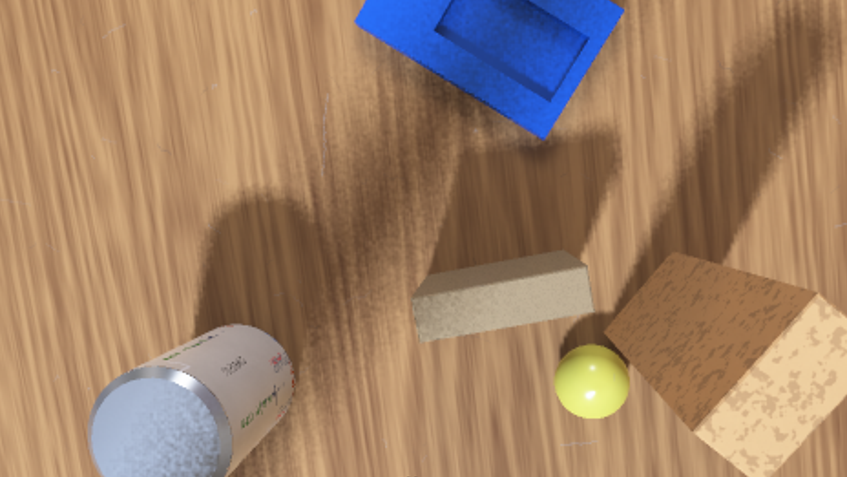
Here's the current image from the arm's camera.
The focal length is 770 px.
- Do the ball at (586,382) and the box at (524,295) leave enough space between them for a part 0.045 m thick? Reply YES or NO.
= NO
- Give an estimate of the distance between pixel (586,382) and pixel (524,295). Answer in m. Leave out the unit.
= 0.090
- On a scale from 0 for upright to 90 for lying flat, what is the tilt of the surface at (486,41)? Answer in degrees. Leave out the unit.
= 90
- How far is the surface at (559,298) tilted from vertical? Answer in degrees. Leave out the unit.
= 90
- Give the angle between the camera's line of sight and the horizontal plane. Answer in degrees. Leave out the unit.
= 85
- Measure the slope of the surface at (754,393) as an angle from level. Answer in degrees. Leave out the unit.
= 0
